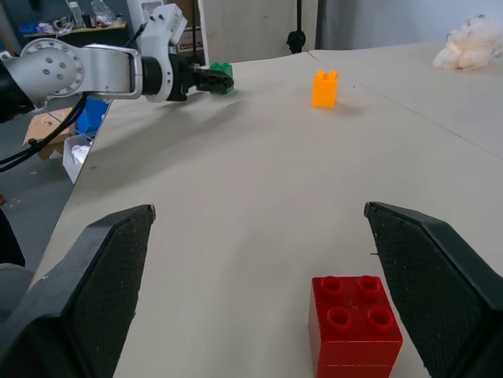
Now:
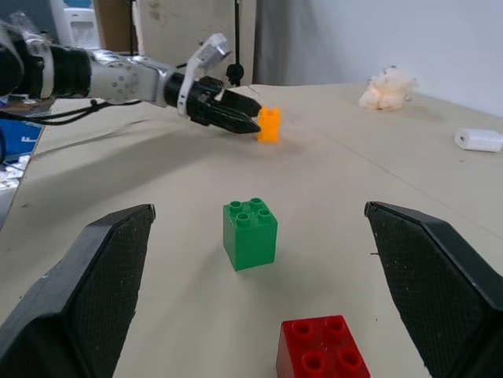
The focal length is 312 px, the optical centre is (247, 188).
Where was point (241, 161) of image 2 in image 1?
[293, 127]
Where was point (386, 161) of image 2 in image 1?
[459, 124]
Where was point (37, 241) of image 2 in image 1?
[101, 198]
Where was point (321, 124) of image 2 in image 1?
[385, 88]
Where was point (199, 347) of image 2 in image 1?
[234, 299]
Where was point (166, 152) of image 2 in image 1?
[219, 119]
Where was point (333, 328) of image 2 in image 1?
[366, 288]
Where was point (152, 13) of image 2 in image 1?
out of view
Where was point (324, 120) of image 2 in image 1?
[389, 83]
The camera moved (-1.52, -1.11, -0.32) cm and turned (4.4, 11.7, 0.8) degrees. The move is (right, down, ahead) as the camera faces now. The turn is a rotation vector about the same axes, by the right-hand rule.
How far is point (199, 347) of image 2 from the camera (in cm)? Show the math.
Same point in image 1: (234, 299)
Lens distortion: small
Without the rotation = (234, 299) rotated by (-4.4, -11.7, -0.8) degrees = (169, 331)
Disparity in x = 169 - 199 = -30 px
Pixels from centre = 169 - 247 = -78 px
Depth = (focal length * move right - pixels from centre * move ahead) / disparity = (312 * (-1.52) - (-78) * (-0.32)) / (-30) = (-474.24 - 24.96) / (-30) = -499.2 / (-30) = 16.6 cm
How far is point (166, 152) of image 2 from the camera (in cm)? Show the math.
Same point in image 1: (219, 119)
Lens distortion: small
Without the rotation = (219, 119) rotated by (-4.4, -11.7, -0.8) degrees = (153, 142)
Disparity in x = 153 - 166 = -13 px
Pixels from centre = 153 - 247 = -94 px
Depth = (focal length * move right - pixels from centre * move ahead) / disparity = (312 * (-1.52) - (-94) * (-0.32)) / (-13) = (-474.24 - 30.08) / (-13) = -504.32 / (-13) = 38.8 cm
